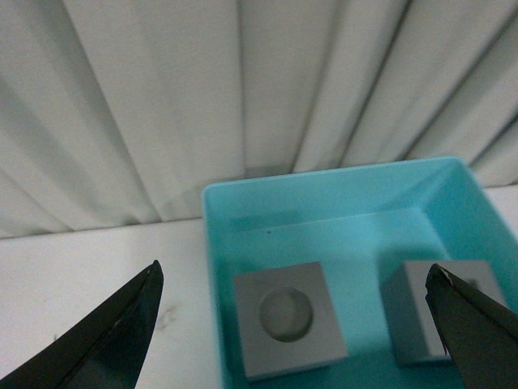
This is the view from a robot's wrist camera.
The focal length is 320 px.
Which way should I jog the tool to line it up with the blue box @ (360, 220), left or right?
right
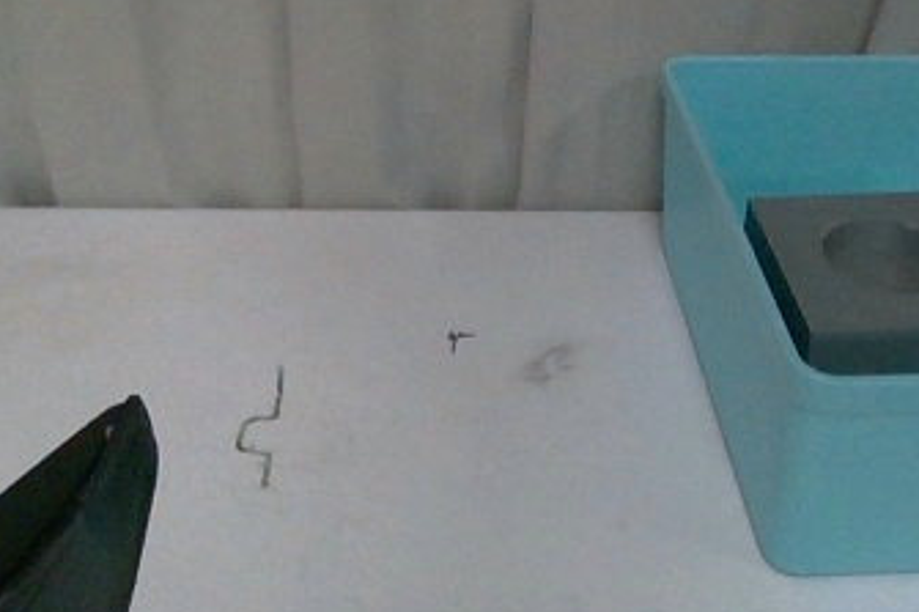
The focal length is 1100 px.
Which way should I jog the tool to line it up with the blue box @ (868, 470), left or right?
right
